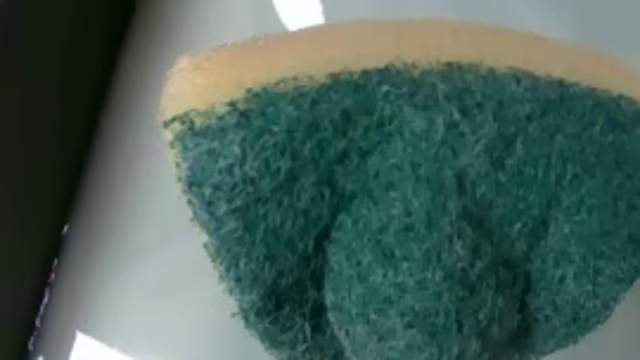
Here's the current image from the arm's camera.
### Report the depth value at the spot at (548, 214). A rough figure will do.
0.08 meters.

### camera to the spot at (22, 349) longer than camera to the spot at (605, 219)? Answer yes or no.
Yes.

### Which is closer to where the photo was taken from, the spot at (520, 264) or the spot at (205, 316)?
The spot at (520, 264).

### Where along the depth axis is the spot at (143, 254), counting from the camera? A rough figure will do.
0.21 meters.

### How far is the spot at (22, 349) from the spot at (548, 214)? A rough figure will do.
0.17 meters.

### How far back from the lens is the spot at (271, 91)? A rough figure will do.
0.07 meters.

